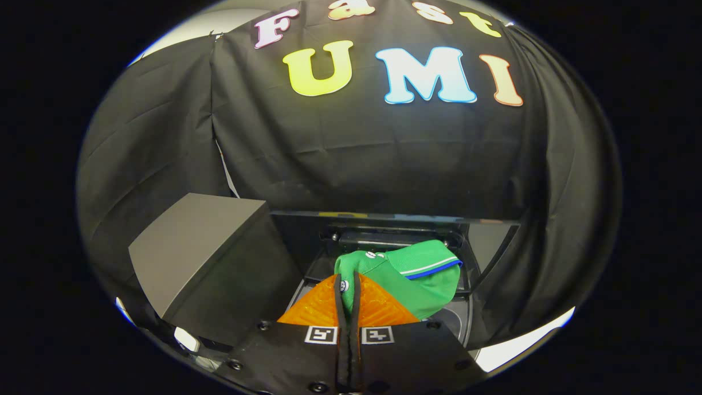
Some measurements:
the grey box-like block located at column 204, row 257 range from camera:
19.8 centimetres
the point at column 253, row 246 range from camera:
28.3 centimetres
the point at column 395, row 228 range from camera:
23.8 centimetres
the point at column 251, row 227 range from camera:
28.3 centimetres
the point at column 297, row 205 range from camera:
97.5 centimetres
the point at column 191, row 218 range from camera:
30.0 centimetres
